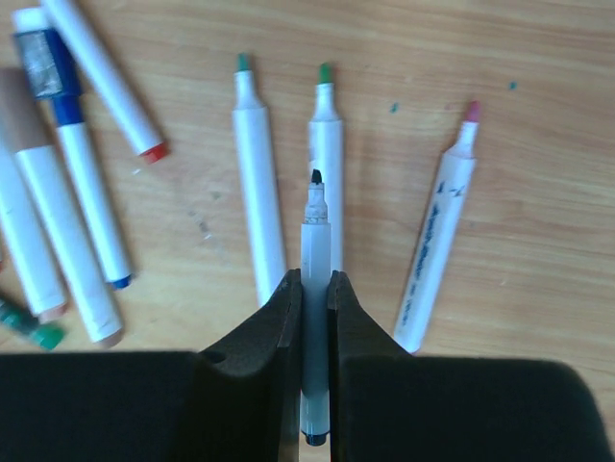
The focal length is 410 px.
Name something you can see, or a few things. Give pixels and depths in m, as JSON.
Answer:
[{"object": "white pen", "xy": [315, 245], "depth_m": 0.122}]

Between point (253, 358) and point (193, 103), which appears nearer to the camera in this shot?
point (253, 358)

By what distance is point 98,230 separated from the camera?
0.592 ft

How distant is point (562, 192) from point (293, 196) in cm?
11.1

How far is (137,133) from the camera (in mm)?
164

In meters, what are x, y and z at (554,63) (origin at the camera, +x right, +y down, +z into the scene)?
(0.093, -0.063, 0.148)

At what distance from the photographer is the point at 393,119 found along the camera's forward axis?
0.160m

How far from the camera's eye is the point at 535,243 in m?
0.170

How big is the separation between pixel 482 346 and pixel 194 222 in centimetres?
14.3

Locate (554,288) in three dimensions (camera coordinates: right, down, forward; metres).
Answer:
(0.110, 0.025, 0.175)

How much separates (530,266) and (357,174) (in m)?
0.086

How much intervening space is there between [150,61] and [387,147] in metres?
0.098

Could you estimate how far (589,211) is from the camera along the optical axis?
0.536 feet

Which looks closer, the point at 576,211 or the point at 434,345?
the point at 576,211

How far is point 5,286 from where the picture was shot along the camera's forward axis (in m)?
0.201

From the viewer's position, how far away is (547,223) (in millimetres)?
167

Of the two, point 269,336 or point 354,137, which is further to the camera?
point 354,137

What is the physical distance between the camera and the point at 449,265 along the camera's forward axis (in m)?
0.177
